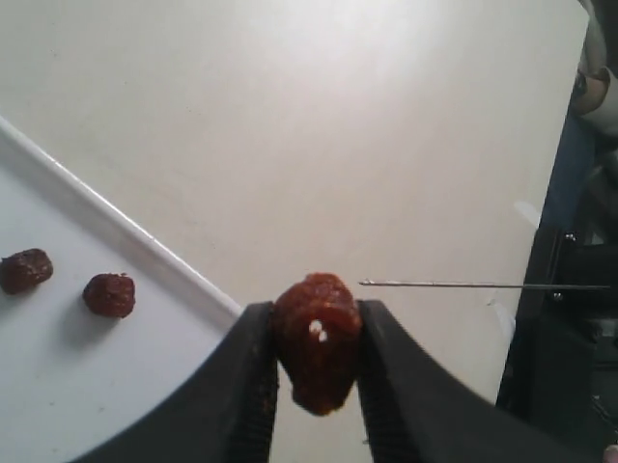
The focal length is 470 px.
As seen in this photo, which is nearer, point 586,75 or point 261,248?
point 261,248

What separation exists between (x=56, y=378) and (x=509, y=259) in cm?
41.3

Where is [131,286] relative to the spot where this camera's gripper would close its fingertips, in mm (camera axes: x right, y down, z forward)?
(-102, 12, 153)

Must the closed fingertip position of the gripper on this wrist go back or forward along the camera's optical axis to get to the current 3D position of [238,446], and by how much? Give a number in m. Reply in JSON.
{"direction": "back", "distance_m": 0.049}

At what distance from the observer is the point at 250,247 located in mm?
337

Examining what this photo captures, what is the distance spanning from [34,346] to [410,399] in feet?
0.813

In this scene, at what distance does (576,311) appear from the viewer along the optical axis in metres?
0.482

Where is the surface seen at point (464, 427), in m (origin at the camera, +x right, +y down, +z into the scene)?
(0.021, 0.029, 0.065)

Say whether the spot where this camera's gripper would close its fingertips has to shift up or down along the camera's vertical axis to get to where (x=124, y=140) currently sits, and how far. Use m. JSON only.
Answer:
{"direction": "up", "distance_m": 0.076}

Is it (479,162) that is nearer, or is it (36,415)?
(36,415)

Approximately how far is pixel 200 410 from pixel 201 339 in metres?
0.243

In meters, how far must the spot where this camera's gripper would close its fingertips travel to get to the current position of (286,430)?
0.235

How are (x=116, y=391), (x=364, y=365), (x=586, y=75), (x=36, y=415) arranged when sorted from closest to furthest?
(x=364, y=365)
(x=36, y=415)
(x=116, y=391)
(x=586, y=75)

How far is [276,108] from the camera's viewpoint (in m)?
0.375

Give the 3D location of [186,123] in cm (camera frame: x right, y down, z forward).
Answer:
(-8.4, -6.0, 33.2)

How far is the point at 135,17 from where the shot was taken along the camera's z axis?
328 millimetres

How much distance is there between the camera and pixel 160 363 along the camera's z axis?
0.288 metres

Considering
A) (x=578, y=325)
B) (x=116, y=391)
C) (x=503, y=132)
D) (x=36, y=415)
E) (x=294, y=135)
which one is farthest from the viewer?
(x=503, y=132)

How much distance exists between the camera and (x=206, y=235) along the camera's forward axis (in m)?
0.322

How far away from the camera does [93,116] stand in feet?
0.981

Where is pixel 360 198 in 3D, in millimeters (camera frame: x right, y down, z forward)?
(45, -10, 401)

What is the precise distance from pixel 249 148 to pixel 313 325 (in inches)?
10.44

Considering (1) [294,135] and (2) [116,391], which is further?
(1) [294,135]

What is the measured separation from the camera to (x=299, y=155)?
37.7 centimetres

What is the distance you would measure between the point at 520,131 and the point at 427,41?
0.157 meters

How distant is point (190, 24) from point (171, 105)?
0.222 ft

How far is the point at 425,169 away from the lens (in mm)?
451
